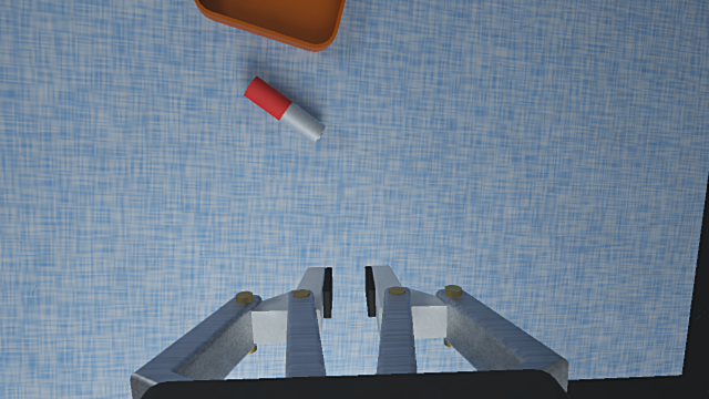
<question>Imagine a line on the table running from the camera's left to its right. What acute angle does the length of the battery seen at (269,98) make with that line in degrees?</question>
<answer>35</answer>
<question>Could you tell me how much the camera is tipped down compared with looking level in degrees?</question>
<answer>78</answer>
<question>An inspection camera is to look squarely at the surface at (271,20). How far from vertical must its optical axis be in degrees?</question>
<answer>0</answer>
